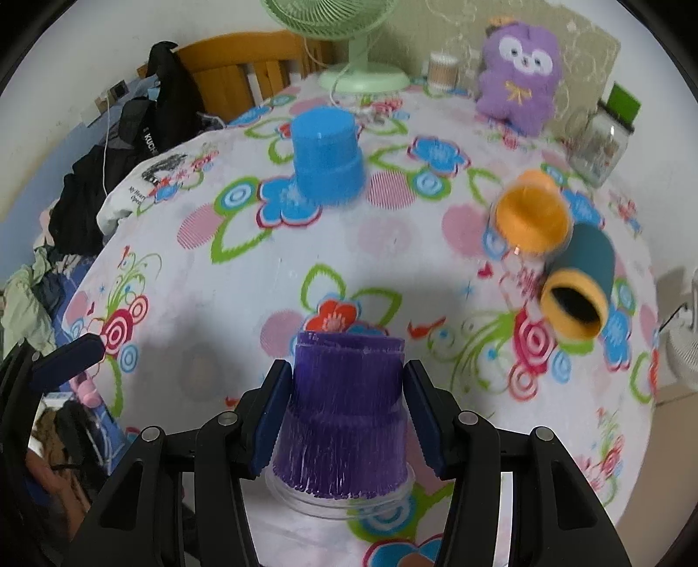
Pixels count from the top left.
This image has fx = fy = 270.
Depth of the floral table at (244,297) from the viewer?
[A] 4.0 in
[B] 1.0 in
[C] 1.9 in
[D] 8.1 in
[D] 8.1 in
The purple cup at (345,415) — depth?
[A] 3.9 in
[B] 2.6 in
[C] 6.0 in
[A] 3.9 in
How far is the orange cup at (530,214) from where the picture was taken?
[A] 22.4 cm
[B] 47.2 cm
[A] 22.4 cm
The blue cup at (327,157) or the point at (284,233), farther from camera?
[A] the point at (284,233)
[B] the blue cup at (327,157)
[A] the point at (284,233)
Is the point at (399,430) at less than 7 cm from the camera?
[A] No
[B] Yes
[A] No
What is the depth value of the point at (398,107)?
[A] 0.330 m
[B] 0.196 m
[A] 0.330 m
